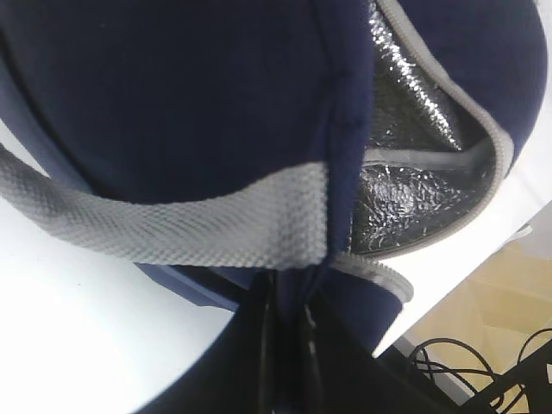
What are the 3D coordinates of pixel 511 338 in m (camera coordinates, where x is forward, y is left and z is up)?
(1.510, -0.828, -0.515)

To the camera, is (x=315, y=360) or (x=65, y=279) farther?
(x=65, y=279)

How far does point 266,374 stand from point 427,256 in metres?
0.31

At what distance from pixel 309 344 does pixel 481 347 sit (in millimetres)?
1610

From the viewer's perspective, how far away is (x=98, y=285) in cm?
24.6

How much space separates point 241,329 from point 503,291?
1.65 m

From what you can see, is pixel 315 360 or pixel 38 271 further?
pixel 38 271

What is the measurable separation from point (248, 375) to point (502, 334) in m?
1.69

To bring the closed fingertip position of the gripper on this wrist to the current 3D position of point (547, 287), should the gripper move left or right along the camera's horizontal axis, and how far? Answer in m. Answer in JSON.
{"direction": "right", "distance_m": 1.003}

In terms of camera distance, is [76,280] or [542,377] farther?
[542,377]

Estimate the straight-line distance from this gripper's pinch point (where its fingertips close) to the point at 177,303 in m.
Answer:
0.16

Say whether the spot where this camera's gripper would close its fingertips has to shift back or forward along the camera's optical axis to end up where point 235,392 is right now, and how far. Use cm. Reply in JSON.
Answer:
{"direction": "back", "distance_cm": 5.5}

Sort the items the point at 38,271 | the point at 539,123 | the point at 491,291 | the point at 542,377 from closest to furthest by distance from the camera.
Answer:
the point at 38,271 < the point at 539,123 < the point at 542,377 < the point at 491,291

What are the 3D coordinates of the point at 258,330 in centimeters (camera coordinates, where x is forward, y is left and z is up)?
(8.6, 0.4, -2.8)

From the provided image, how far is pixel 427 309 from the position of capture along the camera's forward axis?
0.36m

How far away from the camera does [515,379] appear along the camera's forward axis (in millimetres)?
577

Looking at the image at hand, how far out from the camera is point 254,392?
6.6 centimetres

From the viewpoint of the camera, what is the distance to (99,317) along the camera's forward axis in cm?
24.6

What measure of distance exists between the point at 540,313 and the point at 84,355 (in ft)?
5.74

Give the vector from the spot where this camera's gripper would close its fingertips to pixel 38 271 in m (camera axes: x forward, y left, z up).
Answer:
(0.112, 0.131, -0.011)

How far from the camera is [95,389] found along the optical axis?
246mm

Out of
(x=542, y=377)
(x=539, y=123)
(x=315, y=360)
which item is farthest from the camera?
(x=542, y=377)

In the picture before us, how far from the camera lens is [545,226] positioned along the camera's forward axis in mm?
1279

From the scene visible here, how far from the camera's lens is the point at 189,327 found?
0.27 m

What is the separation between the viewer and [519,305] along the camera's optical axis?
152.7 centimetres

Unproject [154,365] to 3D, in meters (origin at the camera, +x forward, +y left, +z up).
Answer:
(0.260, 0.074, -0.105)

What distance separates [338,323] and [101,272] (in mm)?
195
